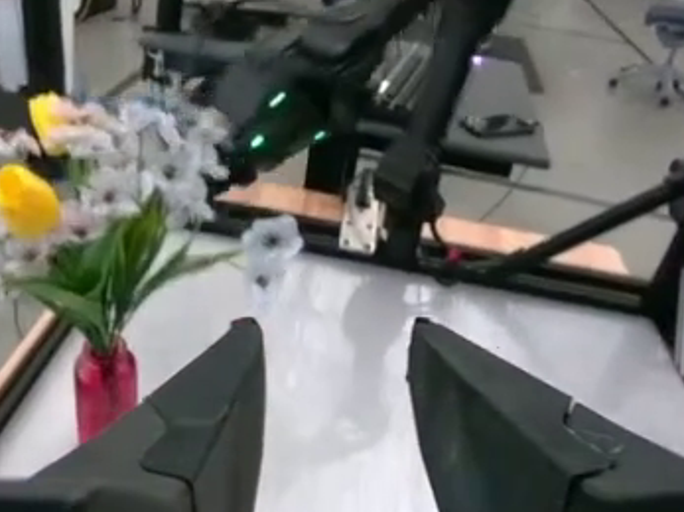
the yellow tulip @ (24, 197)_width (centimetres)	3.1
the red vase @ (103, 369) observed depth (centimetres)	52.5
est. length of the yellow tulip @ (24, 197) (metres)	0.045
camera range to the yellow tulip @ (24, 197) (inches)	14.4
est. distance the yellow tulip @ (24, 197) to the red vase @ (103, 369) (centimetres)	20.7
